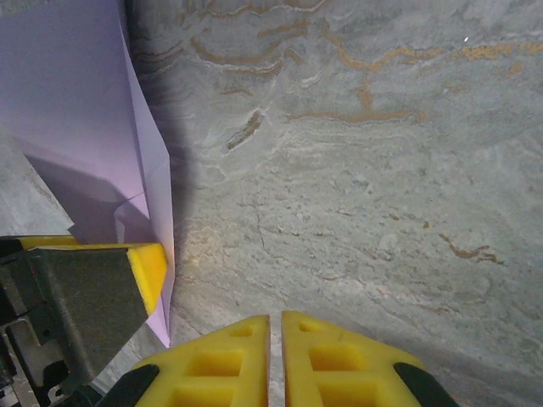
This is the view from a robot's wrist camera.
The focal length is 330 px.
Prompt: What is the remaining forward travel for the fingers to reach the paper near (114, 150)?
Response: Approx. 11.3 centimetres

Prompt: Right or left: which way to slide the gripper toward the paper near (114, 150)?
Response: Left

